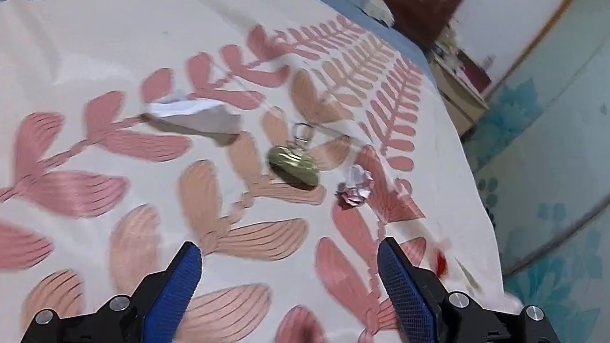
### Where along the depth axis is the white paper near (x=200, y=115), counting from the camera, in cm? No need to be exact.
Close to 24 centimetres.

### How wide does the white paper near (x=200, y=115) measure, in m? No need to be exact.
I'd estimate 0.03 metres.

